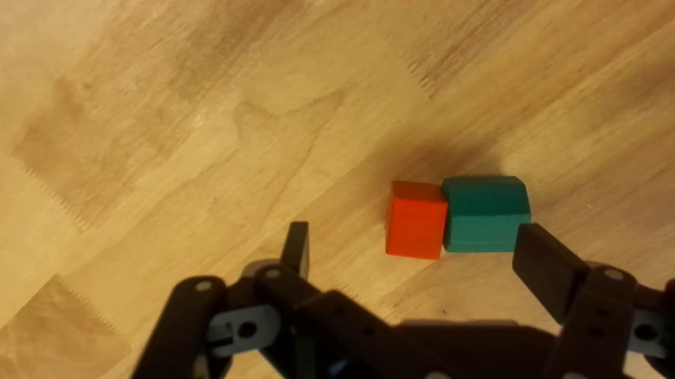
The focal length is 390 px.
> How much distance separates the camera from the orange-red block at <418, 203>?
19.1 cm
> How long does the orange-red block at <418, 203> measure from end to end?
4.1 cm
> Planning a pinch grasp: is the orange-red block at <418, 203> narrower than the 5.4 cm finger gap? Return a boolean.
True
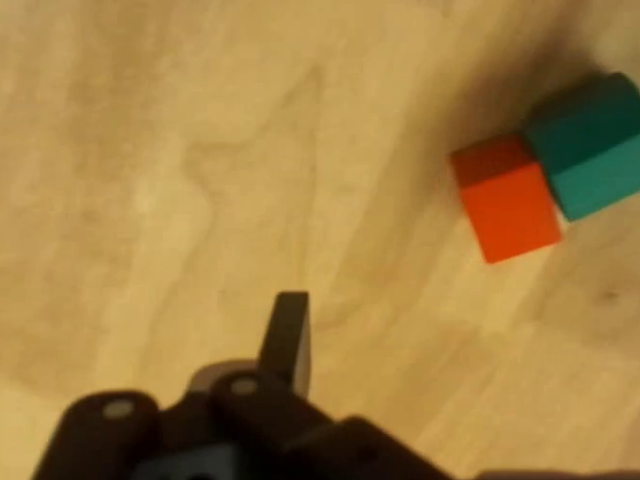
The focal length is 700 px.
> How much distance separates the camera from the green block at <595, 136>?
22.7 cm
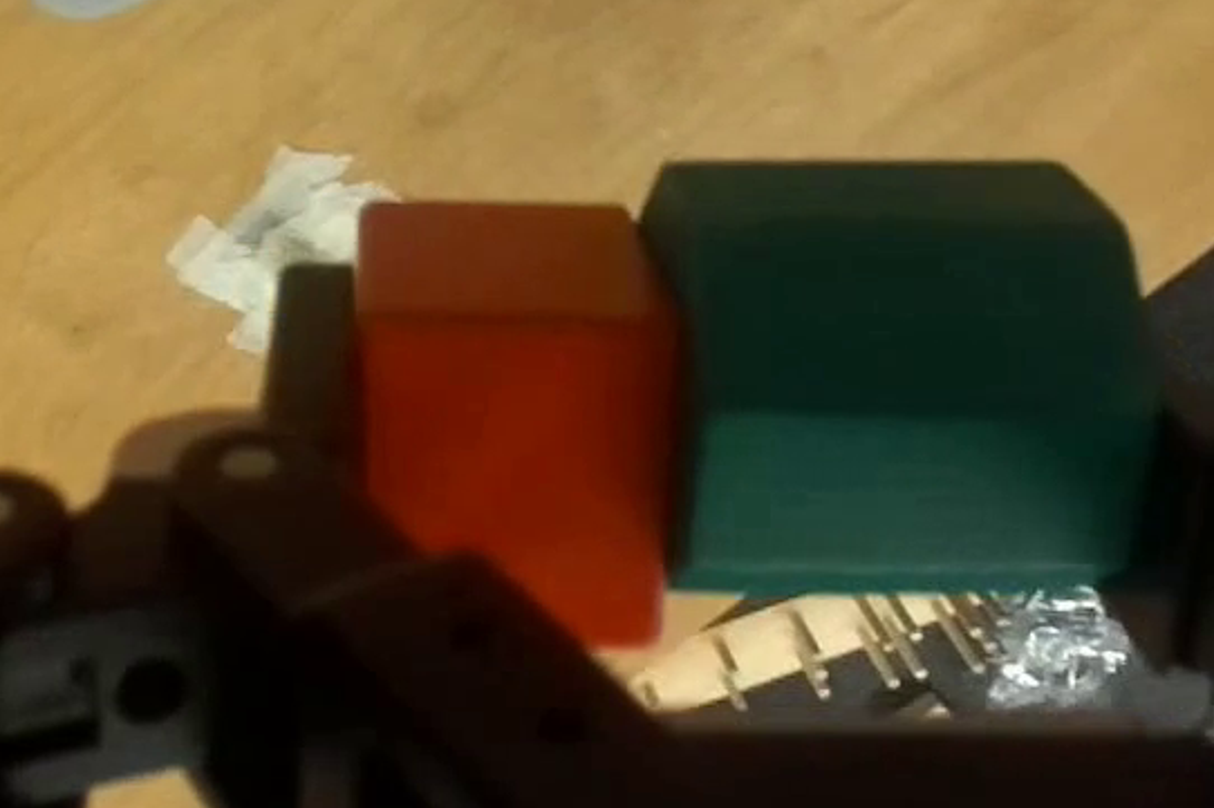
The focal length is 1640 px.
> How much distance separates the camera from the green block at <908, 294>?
13.9 cm
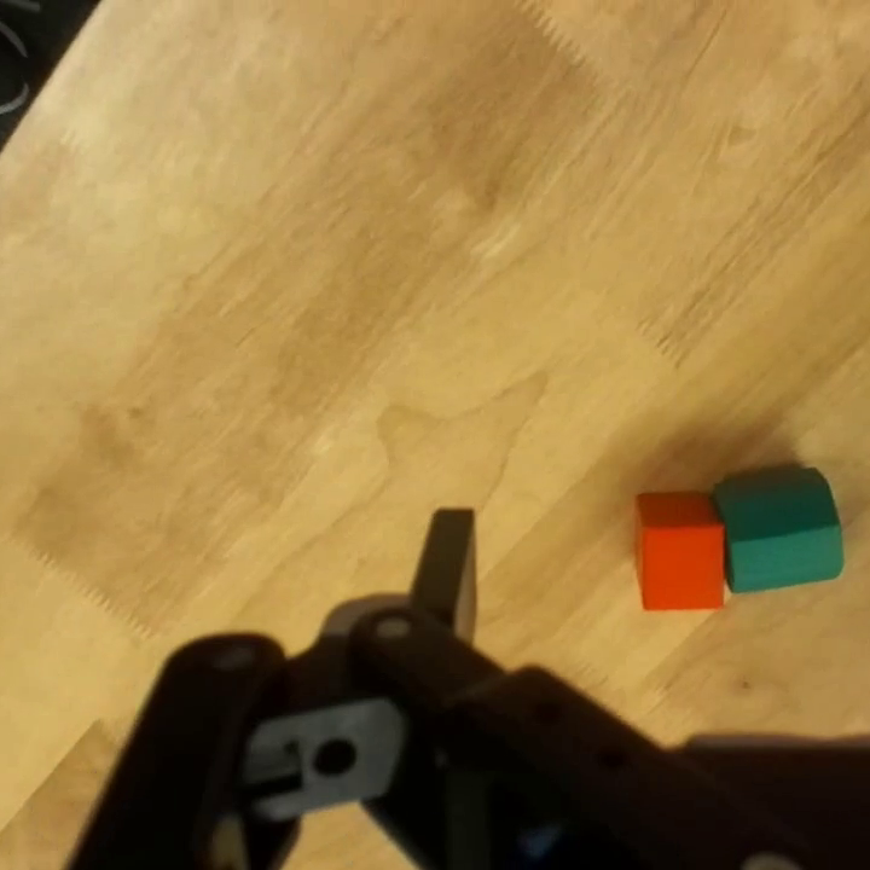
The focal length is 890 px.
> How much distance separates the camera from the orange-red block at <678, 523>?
30.2 cm
